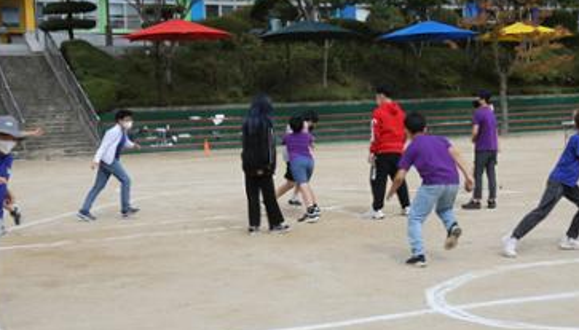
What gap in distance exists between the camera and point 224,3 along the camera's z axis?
40953 millimetres

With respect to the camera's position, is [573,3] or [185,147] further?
[573,3]

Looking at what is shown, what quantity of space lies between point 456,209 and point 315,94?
55.8 ft

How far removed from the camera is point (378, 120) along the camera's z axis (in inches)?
441

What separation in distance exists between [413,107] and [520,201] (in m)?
16.1

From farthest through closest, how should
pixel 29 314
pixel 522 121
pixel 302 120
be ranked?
pixel 522 121 → pixel 302 120 → pixel 29 314

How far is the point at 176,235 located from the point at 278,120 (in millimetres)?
15675

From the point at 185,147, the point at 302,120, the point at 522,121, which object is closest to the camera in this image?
the point at 302,120

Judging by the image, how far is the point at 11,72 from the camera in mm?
27852

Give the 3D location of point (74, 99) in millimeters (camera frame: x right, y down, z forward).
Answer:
(-6526, -2014, 25709)

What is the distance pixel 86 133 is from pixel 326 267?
1701 cm

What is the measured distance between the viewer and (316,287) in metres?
7.51

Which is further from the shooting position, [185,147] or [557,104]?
[557,104]

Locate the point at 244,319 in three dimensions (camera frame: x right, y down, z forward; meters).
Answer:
(-0.34, 1.21, 6.57)

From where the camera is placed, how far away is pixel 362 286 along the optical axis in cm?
747

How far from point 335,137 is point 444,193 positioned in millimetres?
18056

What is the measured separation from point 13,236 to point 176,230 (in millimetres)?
2055

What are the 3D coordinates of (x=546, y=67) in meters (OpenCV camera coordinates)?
(9.58, -3.62, 29.77)

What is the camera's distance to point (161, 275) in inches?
328

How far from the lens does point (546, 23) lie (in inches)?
1489

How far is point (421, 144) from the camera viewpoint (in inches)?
322

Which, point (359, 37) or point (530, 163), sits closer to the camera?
point (530, 163)

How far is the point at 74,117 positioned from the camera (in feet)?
81.9
